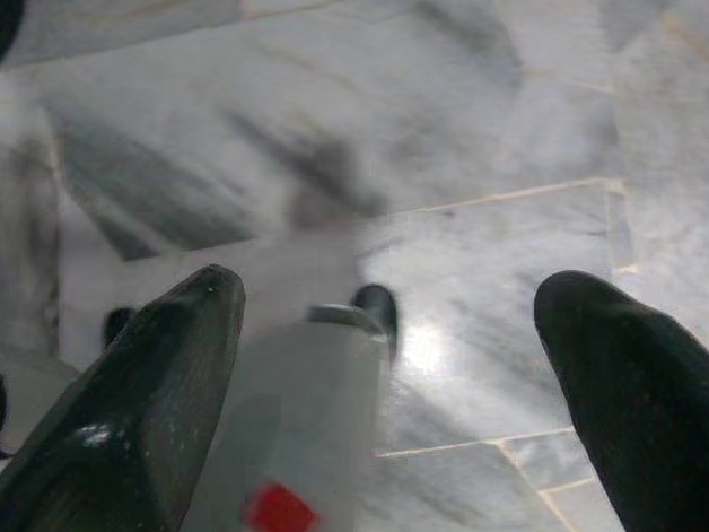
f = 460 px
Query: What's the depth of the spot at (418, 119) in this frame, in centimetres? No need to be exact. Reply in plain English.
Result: The spot at (418, 119) has a depth from the camera of 62 cm.
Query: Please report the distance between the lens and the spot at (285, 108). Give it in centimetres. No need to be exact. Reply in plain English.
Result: From the lens, the spot at (285, 108) is about 64 cm away.
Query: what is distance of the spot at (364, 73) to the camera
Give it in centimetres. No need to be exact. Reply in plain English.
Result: Measured from the camera, the spot at (364, 73) is 63 cm away.
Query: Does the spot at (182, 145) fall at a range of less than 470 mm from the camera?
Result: nope
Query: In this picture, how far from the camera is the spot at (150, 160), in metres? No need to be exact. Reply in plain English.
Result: The spot at (150, 160) sits 0.65 m from the camera.
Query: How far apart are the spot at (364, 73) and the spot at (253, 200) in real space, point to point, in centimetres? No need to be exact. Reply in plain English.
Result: Between the spot at (364, 73) and the spot at (253, 200), the distance is 23 cm.
